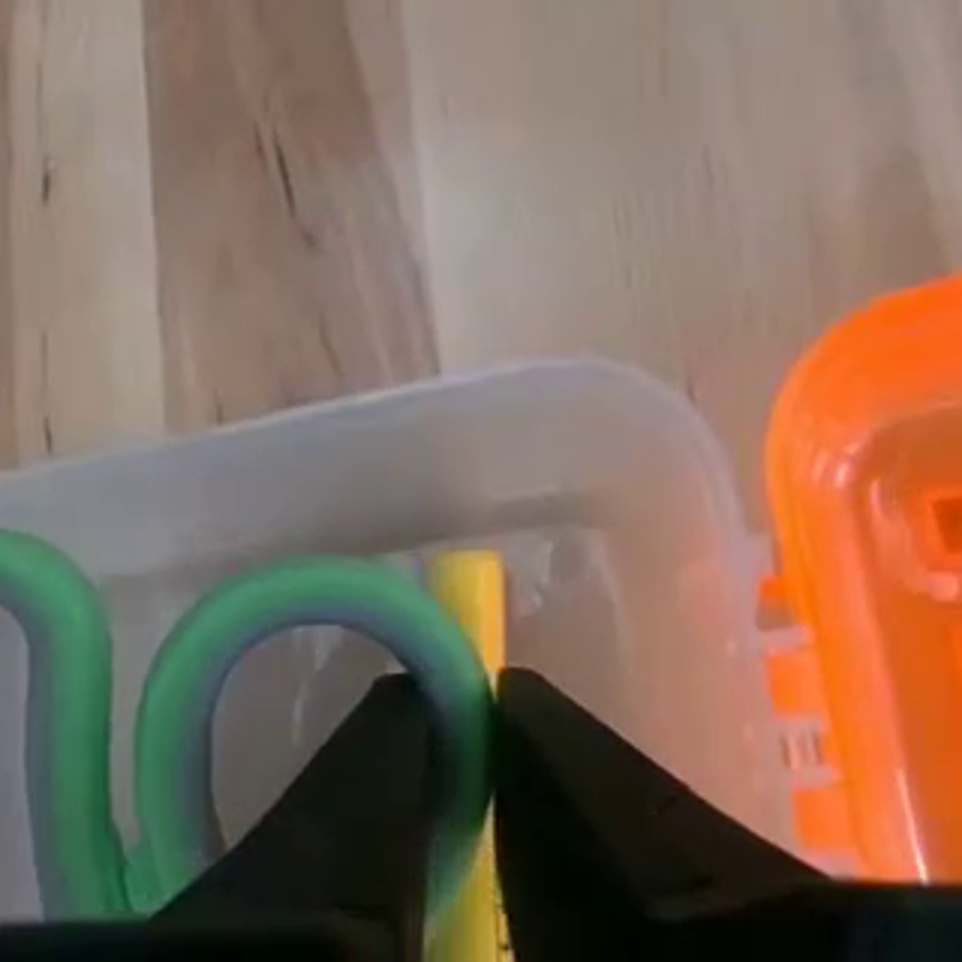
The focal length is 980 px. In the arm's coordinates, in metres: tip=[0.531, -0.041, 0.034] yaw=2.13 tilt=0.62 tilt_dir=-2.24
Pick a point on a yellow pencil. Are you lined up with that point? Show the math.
Yellow pencil: pixel (482, 587)
Where the gripper would land if lowered vertically: (479, 717)
Gap right in the image ≈ 0.003 m
Gap up in the image ≈ 0.016 m
Image right, in the arm's axes = (cos(yaw), sin(yaw)) = (cos(2.13), sin(2.13)) = (-0.531, 0.848)
Image up, in the arm's axes = (-sin(yaw), cos(yaw)) = (-0.848, -0.531)
Move = gap right × image right + gap up × image up = 0.003 × (-0.531, 0.848) + 0.016 × (-0.848, -0.531) = (-0.015, -0.006) m
Goal = tip + move = (0.531, -0.041) + (-0.015, -0.006) = (0.516, -0.047) m
Distance to move = √((-0.015)² + (-0.006)²) = 0.016 m
Lined up (within 0.02 m)? 0.016 < 0.02, so yes
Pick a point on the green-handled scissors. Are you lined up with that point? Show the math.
Green-handled scissors: pixel (76, 723)
Where the gripper would land if lowered vertically: (479, 717)
Gap right in the image ≈ -0.042 m
Gap up in the image ≈ -0.002 m
Image right, in the arm's axes = (cos(yaw), sin(yaw)) = (cos(2.13), sin(2.13)) = (-0.531, 0.848)
Image up, in the arm's axes = (-sin(yaw), cos(yaw)) = (-0.848, -0.531)
Move = gap right × image right + gap up × image up = -0.042 × (-0.531, 0.848) + (-0.002) × (-0.848, -0.531) = (0.024, -0.035) m
Goal = tip + move = (0.531, -0.041) + (0.024, -0.035) = (0.555, -0.076) m
Distance to move = √(0.024² + (-0.035)²) = 0.042 m
Lined up (within 0.02 m)? 0.042 ≥ 0.02, so no
